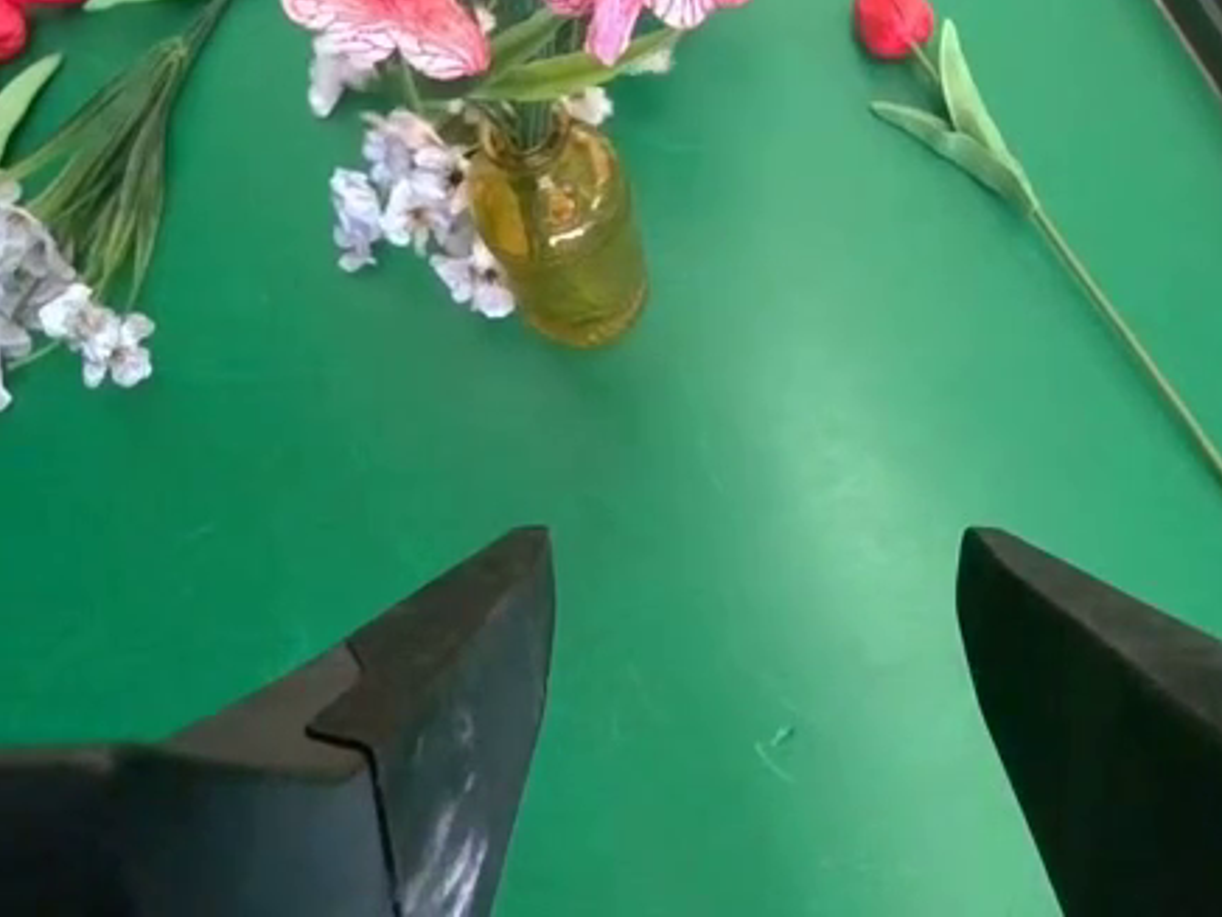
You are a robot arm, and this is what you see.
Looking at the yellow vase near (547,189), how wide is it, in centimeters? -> 6.0
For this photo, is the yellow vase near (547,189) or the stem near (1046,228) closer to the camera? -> yellow vase
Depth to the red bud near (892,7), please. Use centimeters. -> 45.2
